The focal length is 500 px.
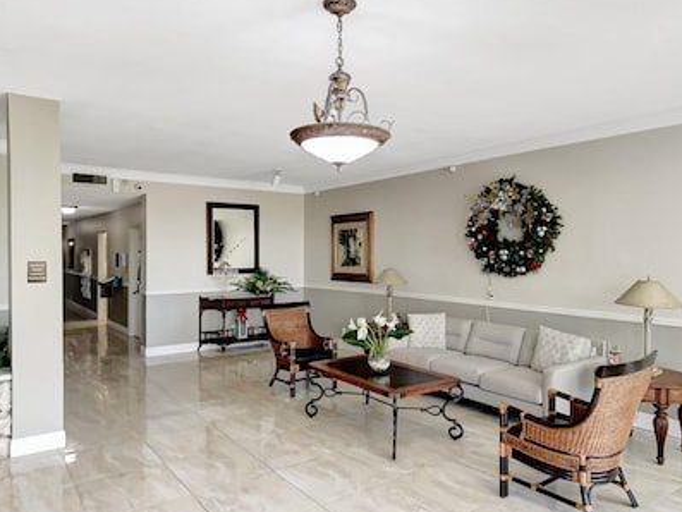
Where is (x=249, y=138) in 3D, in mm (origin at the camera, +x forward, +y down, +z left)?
(5225, -1212, 947)

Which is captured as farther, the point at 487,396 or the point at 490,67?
the point at 487,396

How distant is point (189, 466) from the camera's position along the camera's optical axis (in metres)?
3.55

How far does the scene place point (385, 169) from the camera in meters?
6.99

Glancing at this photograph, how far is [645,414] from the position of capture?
14.6ft

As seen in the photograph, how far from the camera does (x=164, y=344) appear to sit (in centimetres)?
744

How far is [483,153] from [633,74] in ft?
7.68

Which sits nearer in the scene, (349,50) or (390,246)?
(349,50)

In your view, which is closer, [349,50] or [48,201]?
[349,50]

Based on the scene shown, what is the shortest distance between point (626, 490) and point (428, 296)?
3.60 meters

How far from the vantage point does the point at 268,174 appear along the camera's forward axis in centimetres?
741

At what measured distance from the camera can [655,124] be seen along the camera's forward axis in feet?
14.5

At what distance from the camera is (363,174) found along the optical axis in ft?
24.2

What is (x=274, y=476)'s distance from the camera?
3.41 m

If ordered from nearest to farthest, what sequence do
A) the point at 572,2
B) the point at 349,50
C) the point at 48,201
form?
the point at 572,2 → the point at 349,50 → the point at 48,201

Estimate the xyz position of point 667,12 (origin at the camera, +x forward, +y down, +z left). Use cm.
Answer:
(260, -121, -163)

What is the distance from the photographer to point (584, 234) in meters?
4.92

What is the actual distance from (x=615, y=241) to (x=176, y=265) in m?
5.77

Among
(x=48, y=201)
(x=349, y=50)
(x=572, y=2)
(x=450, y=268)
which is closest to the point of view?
(x=572, y=2)

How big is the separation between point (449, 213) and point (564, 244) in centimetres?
152

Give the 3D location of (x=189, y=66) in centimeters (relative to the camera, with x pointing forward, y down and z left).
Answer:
(327, -122, 98)

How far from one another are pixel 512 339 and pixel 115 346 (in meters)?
6.18

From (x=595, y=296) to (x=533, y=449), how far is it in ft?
7.57
